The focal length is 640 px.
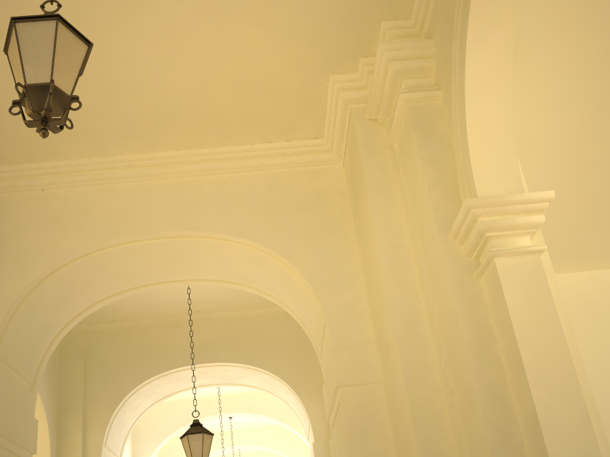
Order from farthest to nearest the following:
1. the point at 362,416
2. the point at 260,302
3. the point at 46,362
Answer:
1. the point at 260,302
2. the point at 46,362
3. the point at 362,416

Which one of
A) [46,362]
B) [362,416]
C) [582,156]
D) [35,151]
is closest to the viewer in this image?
[362,416]

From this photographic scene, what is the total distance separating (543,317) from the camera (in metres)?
4.56

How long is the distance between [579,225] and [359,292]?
5.47 metres

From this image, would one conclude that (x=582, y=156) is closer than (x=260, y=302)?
Yes

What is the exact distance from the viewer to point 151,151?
7598 millimetres

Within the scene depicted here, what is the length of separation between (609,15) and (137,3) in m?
4.70

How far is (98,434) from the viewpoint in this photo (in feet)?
34.1

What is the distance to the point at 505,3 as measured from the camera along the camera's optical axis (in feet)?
16.3

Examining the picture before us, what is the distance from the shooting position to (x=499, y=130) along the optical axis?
5.16m

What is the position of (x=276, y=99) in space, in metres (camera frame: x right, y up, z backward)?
(-0.31, 1.38, -7.15)

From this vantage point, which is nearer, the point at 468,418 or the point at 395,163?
the point at 468,418

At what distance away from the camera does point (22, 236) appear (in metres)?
7.22

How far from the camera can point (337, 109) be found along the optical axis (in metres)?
7.23

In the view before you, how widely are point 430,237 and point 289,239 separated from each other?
7.12 feet

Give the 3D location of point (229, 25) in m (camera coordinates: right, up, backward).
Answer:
(-0.71, 1.87, -6.25)

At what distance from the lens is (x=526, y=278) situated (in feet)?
15.5

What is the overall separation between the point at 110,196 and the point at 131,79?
5.02 ft

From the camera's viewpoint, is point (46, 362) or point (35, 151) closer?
point (35, 151)

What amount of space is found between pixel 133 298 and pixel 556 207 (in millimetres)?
7022

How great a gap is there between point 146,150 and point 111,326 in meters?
4.97

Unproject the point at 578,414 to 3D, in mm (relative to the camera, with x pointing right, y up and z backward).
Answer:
(1843, -1251, -4191)

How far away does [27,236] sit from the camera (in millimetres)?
7222
